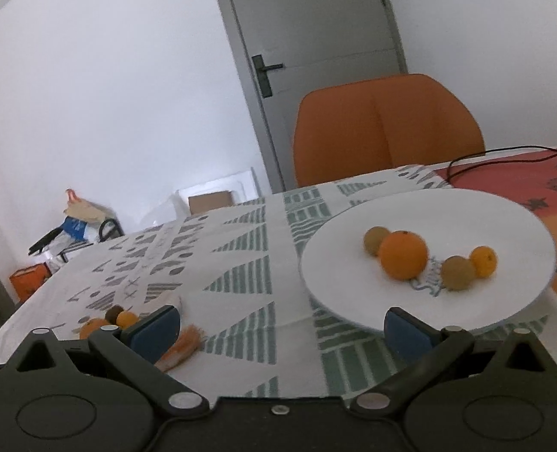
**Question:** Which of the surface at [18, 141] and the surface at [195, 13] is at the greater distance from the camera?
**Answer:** surface at [18, 141]

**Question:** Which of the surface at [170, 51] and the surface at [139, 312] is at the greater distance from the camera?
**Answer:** surface at [170, 51]

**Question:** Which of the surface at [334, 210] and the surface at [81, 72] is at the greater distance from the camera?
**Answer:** surface at [81, 72]

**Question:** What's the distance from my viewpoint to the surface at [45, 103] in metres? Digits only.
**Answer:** 1.6

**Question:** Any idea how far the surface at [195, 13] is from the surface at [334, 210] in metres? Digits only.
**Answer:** 1.6

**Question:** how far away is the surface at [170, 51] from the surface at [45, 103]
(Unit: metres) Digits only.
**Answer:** 1.0

